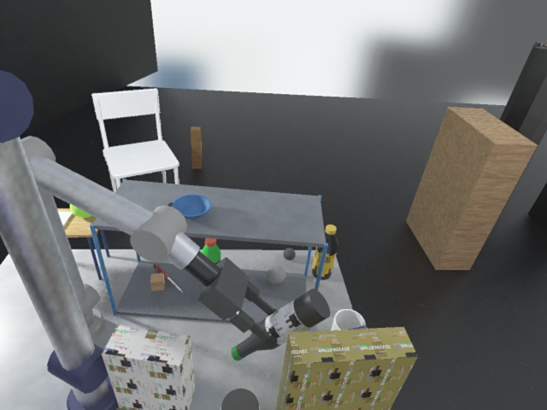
The scene depth at the cube at column 157, row 282 is 100.9cm.
The bowl at column 192, row 206 sits 87.1cm from the camera.
The depth of the bottle at column 286, row 322 is 68.3cm.
